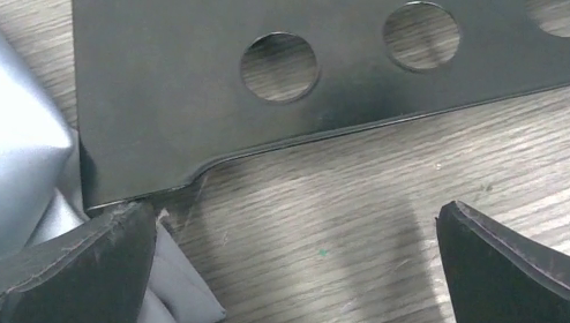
1. How far away from the viewer does the surface at x=278, y=283 sit? Tell me briefly.
Estimated at 17.1 cm.
2. Tell me the distance from the viewpoint to the surface at x=145, y=89. Tell me briefly.
Estimated at 14.7 cm.
3. How far into the scene is the surface at x=234, y=125, counting from the camera? Tell me briefly.
Maybe 14.0 cm.
4. Seen from the camera, which is farther off, the surface at x=417, y=219 or the surface at x=117, y=213? Answer in a sentence.
The surface at x=417, y=219 sits farther back.
5. Could you estimate how far the surface at x=109, y=27 is from the camera? Tell me briefly.
Estimated at 15.6 cm.
